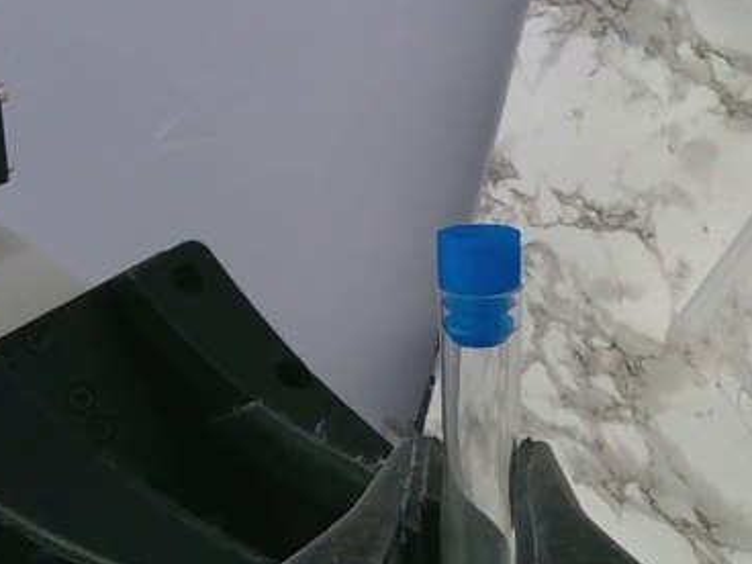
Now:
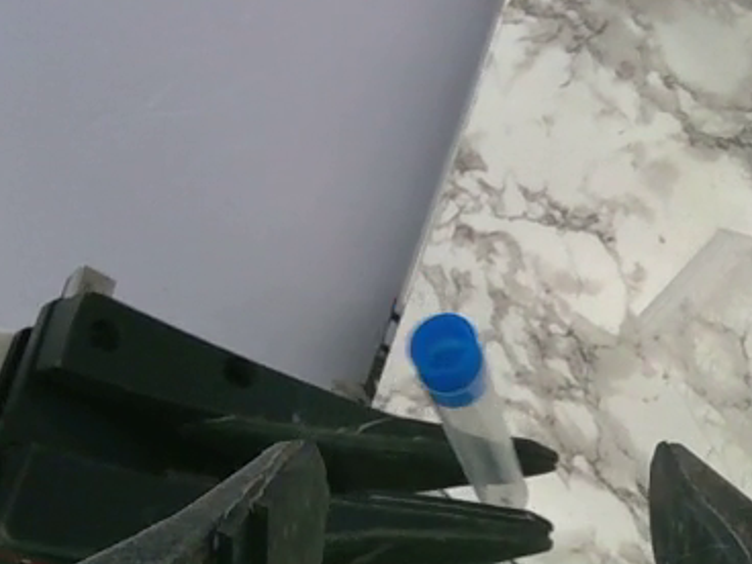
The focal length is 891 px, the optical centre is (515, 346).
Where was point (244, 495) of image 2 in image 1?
on the gripper
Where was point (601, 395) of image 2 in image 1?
[651, 413]
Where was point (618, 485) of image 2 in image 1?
[675, 515]
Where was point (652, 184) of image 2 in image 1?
[691, 168]
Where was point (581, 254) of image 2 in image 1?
[620, 255]
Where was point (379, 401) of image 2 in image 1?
[424, 433]
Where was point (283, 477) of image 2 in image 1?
on the gripper
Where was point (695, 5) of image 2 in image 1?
out of view
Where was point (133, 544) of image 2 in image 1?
on the gripper
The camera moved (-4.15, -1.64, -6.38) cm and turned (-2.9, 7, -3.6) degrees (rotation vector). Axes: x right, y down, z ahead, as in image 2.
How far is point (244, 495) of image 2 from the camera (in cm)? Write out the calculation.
In image 1: it moves with the camera, so can't triangulate
Depth: about 11.5 cm
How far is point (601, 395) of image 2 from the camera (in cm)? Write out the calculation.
In image 1: (651, 413)
Lens distortion: small
Without the rotation = (651, 413) rotated by (2.9, -7, 3.6) degrees = (538, 372)
Disparity in x = 538 - 601 = -63 px
Pixels from centre = 538 - 515 = 23 px
Depth = (focal length * move right - pixels from centre * move ahead) / disparity = (891 * (-4.15) - 23 * (-6.38)) / (-63) = (-3697.65 - (-146.74)) / (-63) = -3550.91 / (-63) = 56.4 cm
